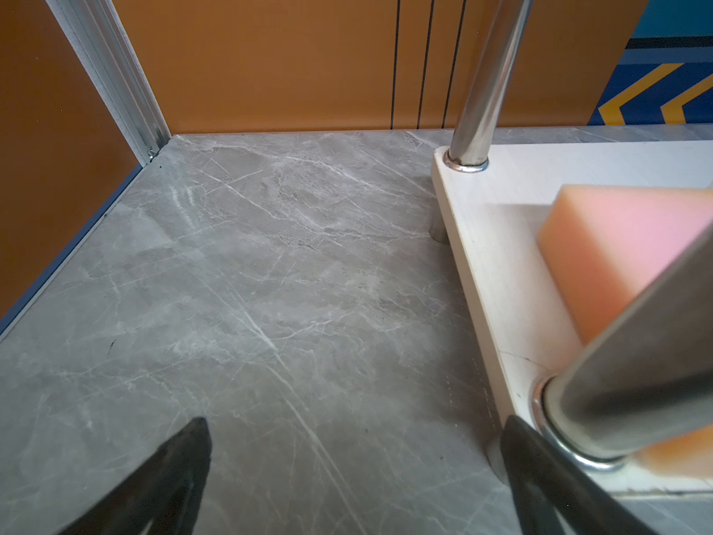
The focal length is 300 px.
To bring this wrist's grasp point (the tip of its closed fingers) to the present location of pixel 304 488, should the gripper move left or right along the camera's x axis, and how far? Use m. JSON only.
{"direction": "left", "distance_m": 0.024}

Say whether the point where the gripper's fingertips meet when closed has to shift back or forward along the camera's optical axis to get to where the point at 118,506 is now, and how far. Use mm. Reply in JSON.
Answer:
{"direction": "back", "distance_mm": 32}

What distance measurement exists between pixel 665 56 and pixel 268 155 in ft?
1.643

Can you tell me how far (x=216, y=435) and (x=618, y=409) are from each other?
0.571 ft

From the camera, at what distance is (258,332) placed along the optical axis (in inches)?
7.95

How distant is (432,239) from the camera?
0.834 ft

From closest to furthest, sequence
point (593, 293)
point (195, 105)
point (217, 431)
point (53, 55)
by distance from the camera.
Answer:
point (593, 293) < point (217, 431) < point (53, 55) < point (195, 105)

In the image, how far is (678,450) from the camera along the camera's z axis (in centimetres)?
8.1

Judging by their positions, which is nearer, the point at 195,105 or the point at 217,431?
the point at 217,431

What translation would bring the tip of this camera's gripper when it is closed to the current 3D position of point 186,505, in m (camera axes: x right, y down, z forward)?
(-0.046, 0.011, -0.012)

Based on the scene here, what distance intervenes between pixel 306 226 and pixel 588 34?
39.8 cm

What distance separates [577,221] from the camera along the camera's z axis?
0.406ft

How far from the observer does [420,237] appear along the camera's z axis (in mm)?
256

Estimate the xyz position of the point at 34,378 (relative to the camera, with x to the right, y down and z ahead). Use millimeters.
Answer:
(-199, 64, 186)

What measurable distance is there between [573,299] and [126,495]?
157 mm

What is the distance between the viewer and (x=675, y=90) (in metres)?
0.392

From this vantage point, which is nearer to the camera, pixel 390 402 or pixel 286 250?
pixel 390 402

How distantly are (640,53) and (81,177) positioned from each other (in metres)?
0.659

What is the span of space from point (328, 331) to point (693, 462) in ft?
0.533

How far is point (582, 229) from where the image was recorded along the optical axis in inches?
4.77

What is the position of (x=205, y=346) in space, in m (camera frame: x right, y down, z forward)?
(-0.099, 0.048, 0.197)

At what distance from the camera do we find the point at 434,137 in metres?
0.368

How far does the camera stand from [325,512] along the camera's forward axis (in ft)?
0.462

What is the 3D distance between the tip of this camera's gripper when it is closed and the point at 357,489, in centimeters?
7.2

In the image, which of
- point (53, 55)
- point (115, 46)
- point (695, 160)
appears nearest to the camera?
point (695, 160)

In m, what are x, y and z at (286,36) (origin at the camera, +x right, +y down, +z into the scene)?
(-0.083, -0.256, 0.352)

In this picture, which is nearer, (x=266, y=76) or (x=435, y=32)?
(x=435, y=32)
